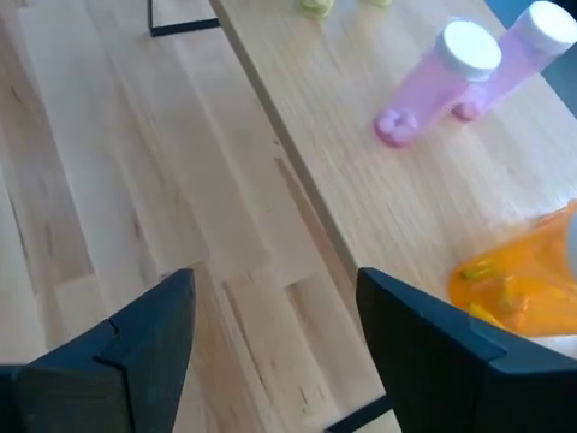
[request] Of the two sideways gaps around the white-capped pink bottle seen at (x=460, y=60), is the gap to the left border the larger one? Format: JSON
[reply] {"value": "yes"}
[request] When packing items in order from the camera's right side to its left side, would the gripper be packed after the orange bottle seen at (x=539, y=286)? Format: JSON
[reply] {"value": "yes"}
